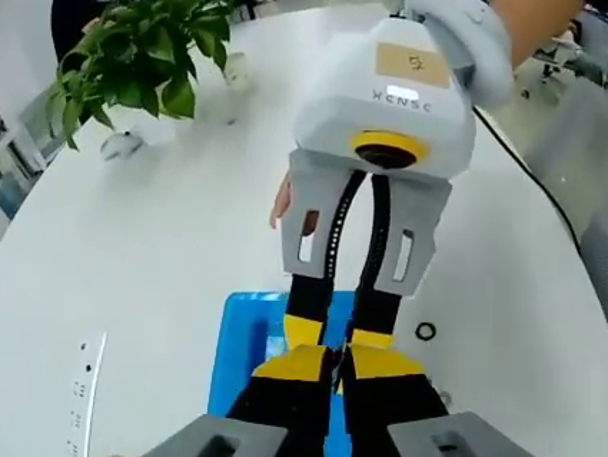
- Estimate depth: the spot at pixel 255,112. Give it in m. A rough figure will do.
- About 0.56m
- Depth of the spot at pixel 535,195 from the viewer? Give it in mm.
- About 307mm
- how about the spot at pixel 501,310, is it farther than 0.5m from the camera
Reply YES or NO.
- NO
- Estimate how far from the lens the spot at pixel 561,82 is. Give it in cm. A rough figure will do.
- About 165cm
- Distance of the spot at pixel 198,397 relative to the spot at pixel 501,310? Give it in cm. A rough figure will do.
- About 30cm
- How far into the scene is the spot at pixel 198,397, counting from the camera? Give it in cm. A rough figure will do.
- About 24cm
